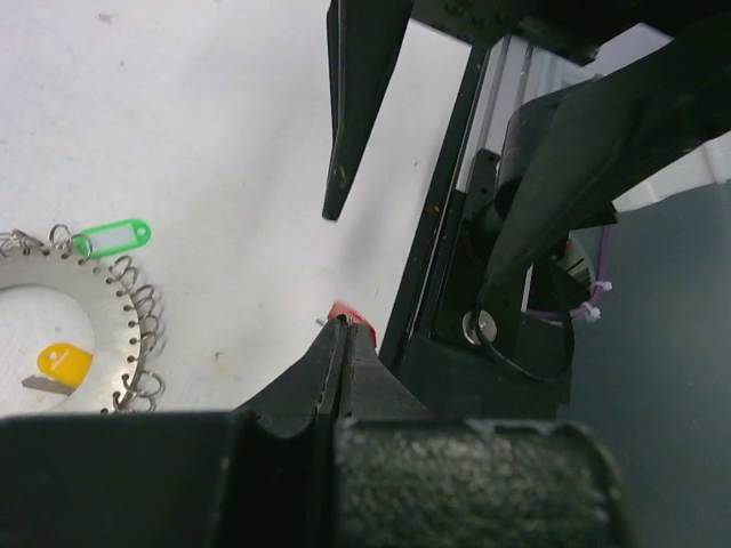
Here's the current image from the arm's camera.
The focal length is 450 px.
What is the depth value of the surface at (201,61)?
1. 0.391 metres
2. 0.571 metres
1. 0.391 metres
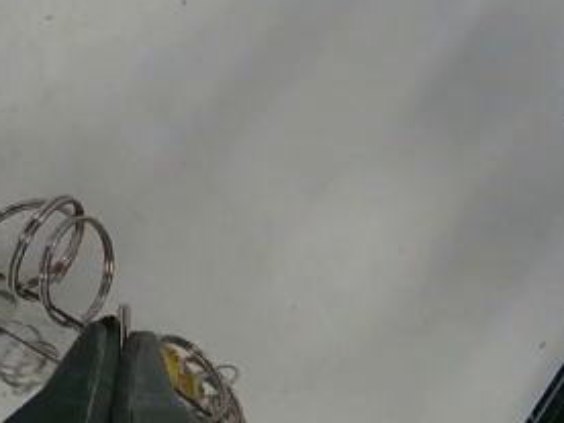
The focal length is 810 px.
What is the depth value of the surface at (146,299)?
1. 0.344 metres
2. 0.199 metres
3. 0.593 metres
1. 0.344 metres
